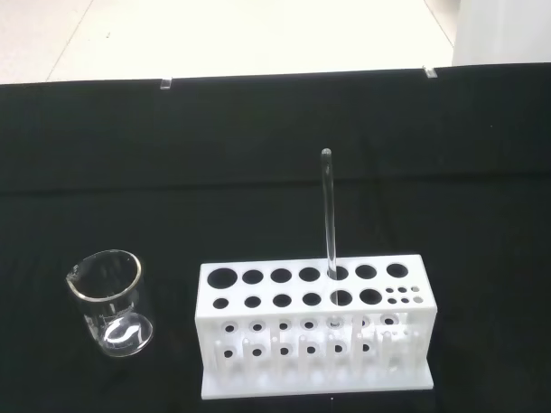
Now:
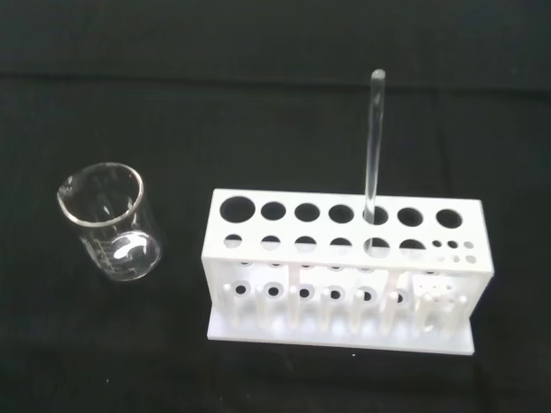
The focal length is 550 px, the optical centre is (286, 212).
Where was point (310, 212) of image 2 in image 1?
[283, 275]
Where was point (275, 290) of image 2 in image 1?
[259, 351]
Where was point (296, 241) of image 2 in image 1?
[274, 299]
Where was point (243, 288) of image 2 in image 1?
[230, 352]
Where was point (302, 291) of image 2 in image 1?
[282, 349]
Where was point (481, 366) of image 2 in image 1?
[441, 398]
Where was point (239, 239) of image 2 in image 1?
[226, 302]
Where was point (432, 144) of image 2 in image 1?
[379, 221]
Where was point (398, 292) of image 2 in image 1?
[364, 342]
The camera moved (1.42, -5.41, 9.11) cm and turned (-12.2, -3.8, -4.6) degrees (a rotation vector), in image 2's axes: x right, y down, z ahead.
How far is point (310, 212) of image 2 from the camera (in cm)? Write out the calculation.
Match in image 1: (283, 275)
Lens distortion: small
With the camera's turn undone = (283, 275) rotated by (12.2, 3.8, 4.6) degrees = (319, 159)
Parallax in y = 159 - 212 = -53 px
Pixels from centre = 159 - 212 = -53 px
Depth = (focal length * move down - pixels from centre * move ahead) / parallax = (550 * (-5.41) - (-53) * 9.11) / (-53) = (-2975.5 - (-482.83)) / (-53) = -2492.67 / (-53) = 47.0 cm
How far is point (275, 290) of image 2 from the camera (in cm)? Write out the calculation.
Match in image 1: (259, 351)
Lens distortion: small
With the camera's turn undone = (259, 351) rotated by (12.2, 3.8, 4.6) degrees = (290, 230)
Parallax in y = 230 - 290 = -60 px
Pixels from centre = 230 - 212 = 18 px
Depth = (focal length * move down - pixels from centre * move ahead) / parallax = (550 * (-5.41) - 18 * 9.11) / (-60) = (-2975.5 - 163.98) / (-60) = -3139.48 / (-60) = 52.3 cm
